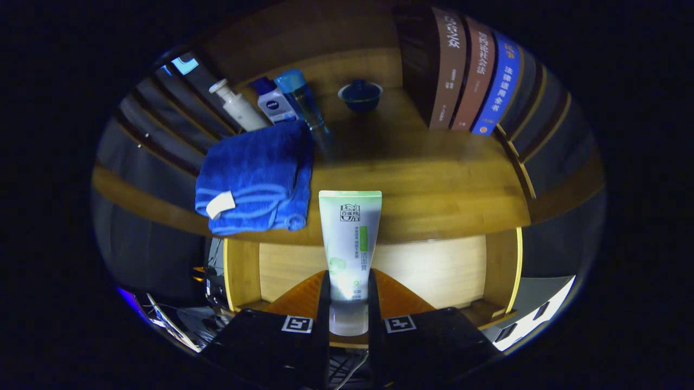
The range from the camera to the bamboo-look countertop seen at column 434, row 189 is 0.220 m.
The real-world distance between the bamboo-look countertop seen at column 434, row 189 and the soft white-and-green squeeze tube seen at column 349, row 244 is approximately 0.162 m.
The camera depth at the soft white-and-green squeeze tube seen at column 349, row 244 is 0.114 m.
